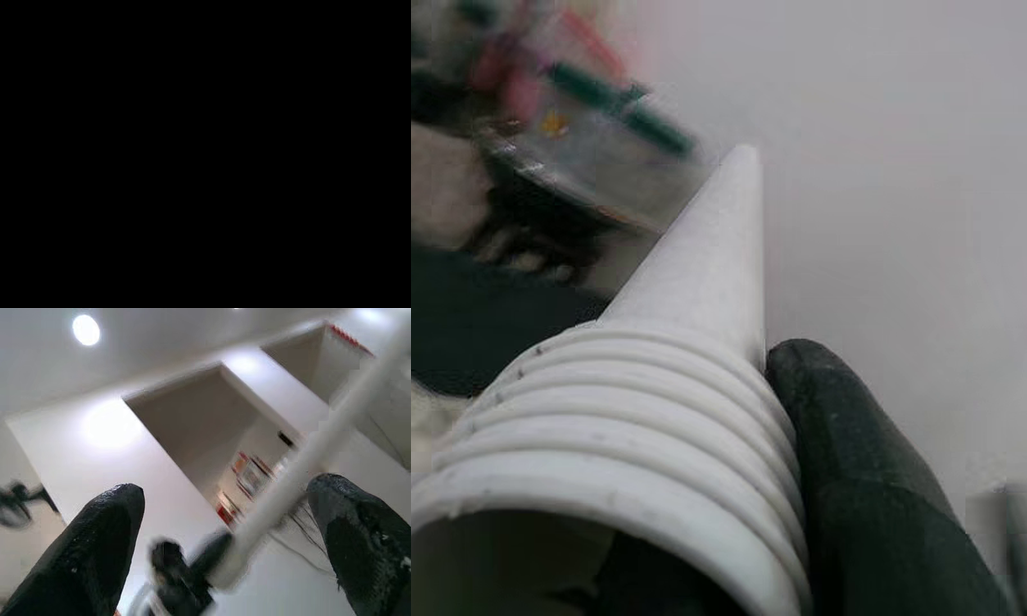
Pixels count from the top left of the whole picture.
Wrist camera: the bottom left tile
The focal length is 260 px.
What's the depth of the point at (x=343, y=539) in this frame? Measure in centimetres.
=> 7.5 cm.
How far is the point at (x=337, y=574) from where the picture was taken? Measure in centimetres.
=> 8.4 cm.
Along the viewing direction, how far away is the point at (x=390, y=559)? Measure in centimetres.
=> 6.0 cm.
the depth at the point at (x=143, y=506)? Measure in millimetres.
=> 100 mm.
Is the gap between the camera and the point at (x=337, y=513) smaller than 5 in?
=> Yes.
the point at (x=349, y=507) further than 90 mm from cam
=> No.
